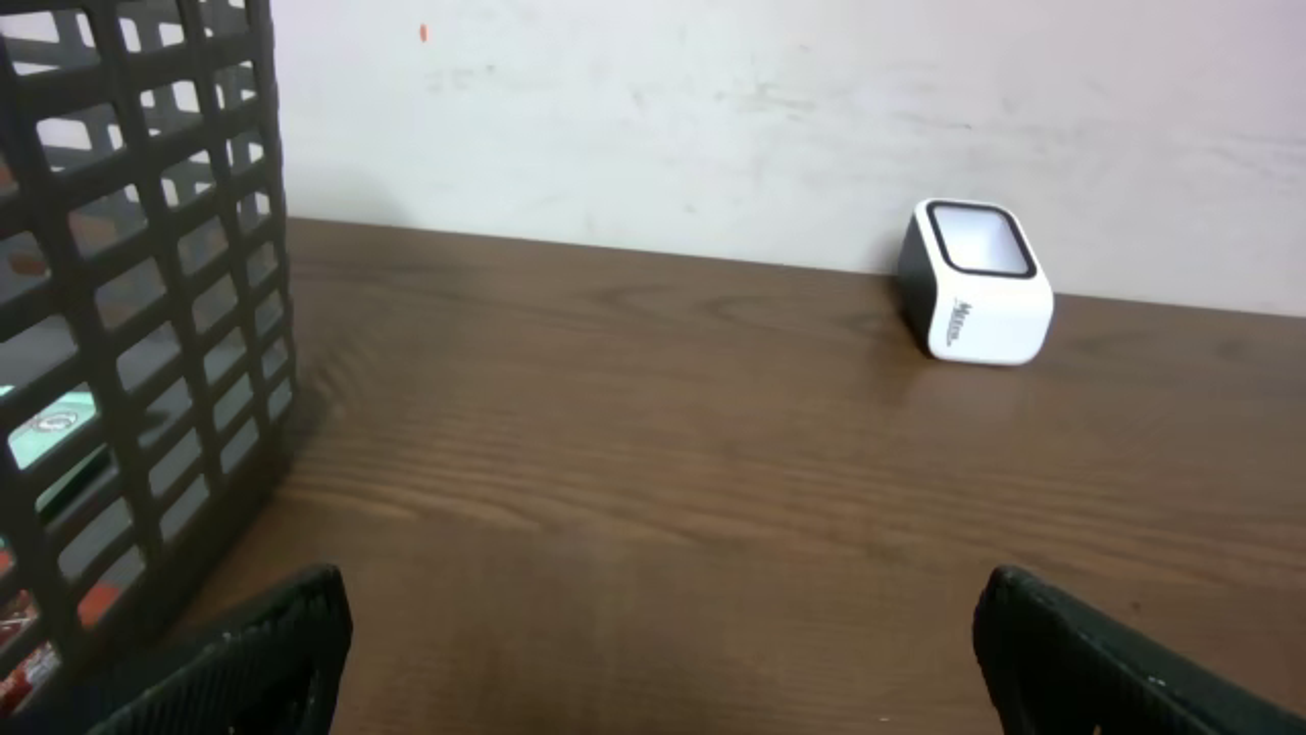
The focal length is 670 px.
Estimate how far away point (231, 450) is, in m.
0.271
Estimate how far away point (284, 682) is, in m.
0.083
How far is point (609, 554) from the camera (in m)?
0.313
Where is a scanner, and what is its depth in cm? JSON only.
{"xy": [978, 282], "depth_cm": 46.2}
